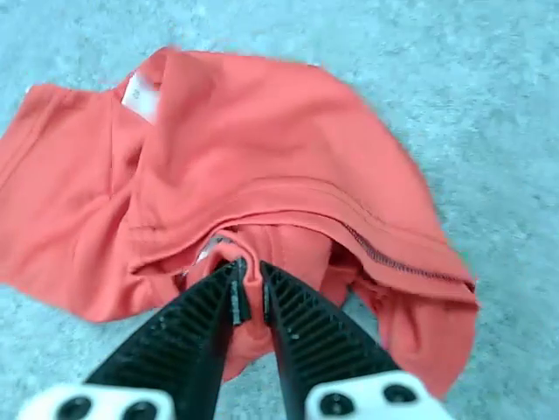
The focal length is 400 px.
<question>Compare the depth of the spot at pixel (551,194) and the spot at pixel (156,145). Which is farther?</question>
<answer>Farther: the spot at pixel (551,194)</answer>
<question>Compare the depth of the spot at pixel (271,289) and the spot at pixel (555,66). Which is farther?</question>
<answer>Farther: the spot at pixel (555,66)</answer>
<question>Compare the depth of the spot at pixel (296,310) and the spot at pixel (255,119). Which is farther?</question>
<answer>Farther: the spot at pixel (255,119)</answer>
<question>How far away from the viewer does the spot at pixel (424,85) sit (centimeters)?</question>
<answer>That's 24.2 cm.</answer>
<question>Estimate the distance that separates the spot at pixel (156,145) and the spot at pixel (551,194). [centimeters]</question>
<answer>The distance is about 22.9 cm.</answer>
<question>What's the length of the vector from the spot at pixel (271,289) to the spot at pixel (255,119) (centimeters)?</question>
<answer>That's roughly 10.8 cm.</answer>
